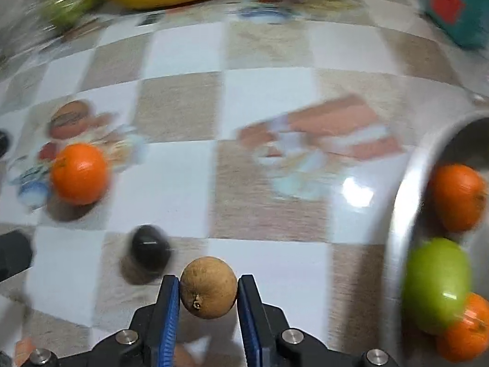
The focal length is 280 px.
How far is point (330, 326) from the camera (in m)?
0.125
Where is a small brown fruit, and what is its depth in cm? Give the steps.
Location: (207, 286)
Opposite edges: (208, 256), (208, 319)
Apparent size = 319 − 256 = 63 px
Actual size ≈ 2.7 cm
Distance = focal length × actual size / apparent size = 280 × 2.7 / 63 = 12.0 cm
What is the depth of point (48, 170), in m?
0.203
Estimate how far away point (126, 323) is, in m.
0.150
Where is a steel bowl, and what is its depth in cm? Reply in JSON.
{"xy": [399, 217], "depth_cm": 10.4}
